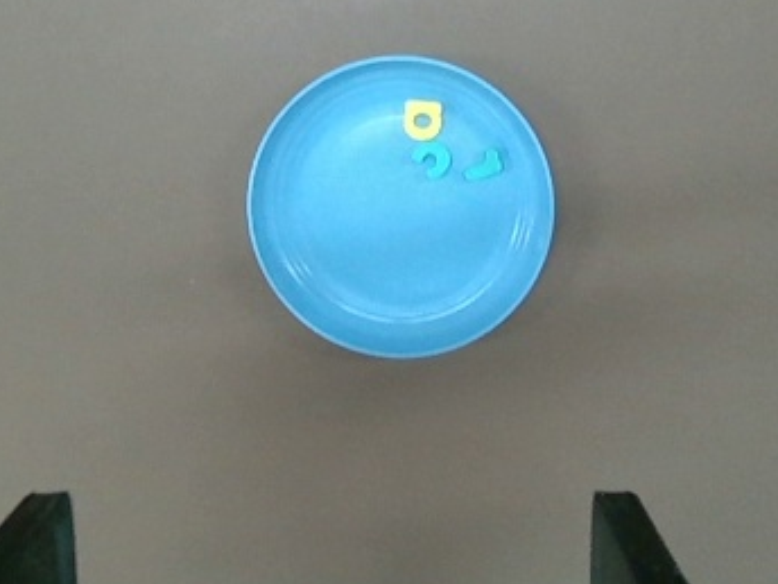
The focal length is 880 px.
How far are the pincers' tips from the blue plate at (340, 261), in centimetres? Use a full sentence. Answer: The straight-line distance between the gripper tips and the blue plate at (340, 261) is 42.4cm.
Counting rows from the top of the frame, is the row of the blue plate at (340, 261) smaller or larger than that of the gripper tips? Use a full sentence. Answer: The row number is smaller for the blue plate at (340, 261).
